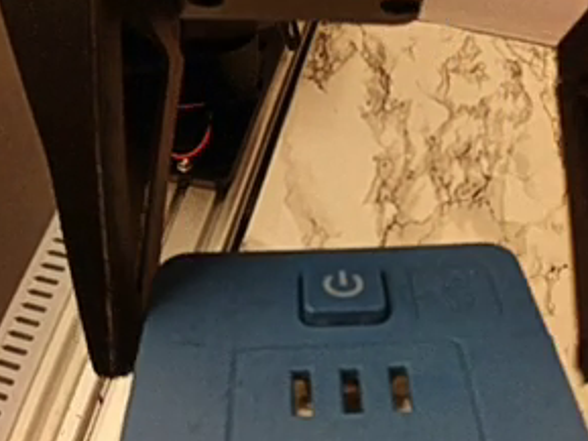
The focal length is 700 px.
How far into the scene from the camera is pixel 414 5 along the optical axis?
13.5 cm

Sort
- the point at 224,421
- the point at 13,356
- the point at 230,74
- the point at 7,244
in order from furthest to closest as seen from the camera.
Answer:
1. the point at 230,74
2. the point at 7,244
3. the point at 13,356
4. the point at 224,421

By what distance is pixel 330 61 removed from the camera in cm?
59.8

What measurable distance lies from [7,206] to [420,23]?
40.3 centimetres

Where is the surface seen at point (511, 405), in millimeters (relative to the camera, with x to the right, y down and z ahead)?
(27, 24, 85)

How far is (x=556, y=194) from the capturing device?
510mm

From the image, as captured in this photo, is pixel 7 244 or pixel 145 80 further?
pixel 7 244

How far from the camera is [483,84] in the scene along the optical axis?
1.922ft

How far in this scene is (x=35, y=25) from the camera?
9.0cm

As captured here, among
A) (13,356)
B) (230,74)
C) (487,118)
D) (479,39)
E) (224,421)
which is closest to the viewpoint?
(224,421)

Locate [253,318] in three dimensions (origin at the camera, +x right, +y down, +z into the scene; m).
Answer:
(-0.006, 0.014, 0.101)

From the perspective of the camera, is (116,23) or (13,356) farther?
(13,356)

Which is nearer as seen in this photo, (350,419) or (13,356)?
(350,419)

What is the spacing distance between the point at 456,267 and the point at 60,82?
0.066 metres

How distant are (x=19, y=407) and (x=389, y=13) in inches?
14.22

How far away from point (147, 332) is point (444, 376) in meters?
0.042

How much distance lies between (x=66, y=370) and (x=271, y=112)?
0.259m

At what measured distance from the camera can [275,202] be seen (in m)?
0.504

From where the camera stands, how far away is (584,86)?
0.404 feet

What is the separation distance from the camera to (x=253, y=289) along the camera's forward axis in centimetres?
10.6

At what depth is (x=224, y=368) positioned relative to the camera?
0.093 m

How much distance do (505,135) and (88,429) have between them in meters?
0.384

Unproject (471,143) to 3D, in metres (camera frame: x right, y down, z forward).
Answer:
(0.140, -0.061, 0.543)
